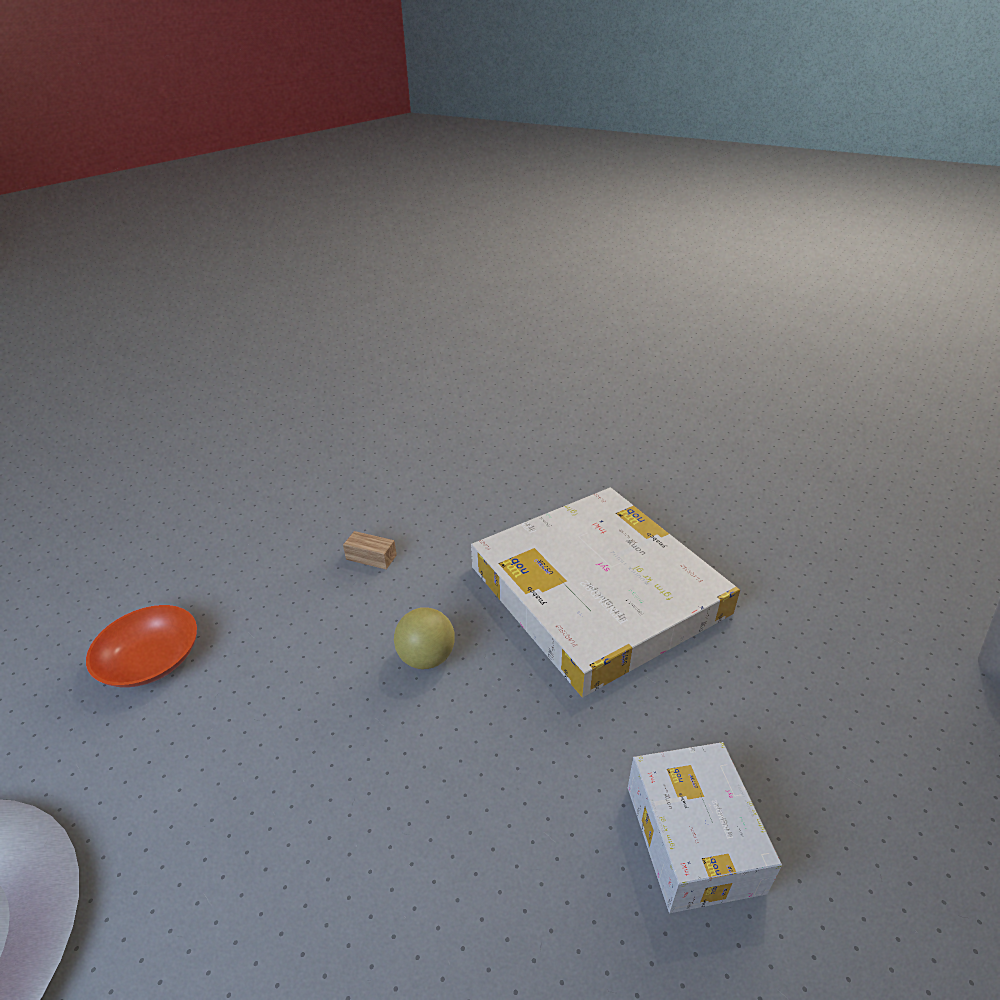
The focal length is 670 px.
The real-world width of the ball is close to 2 inches.
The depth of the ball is 24 inches.
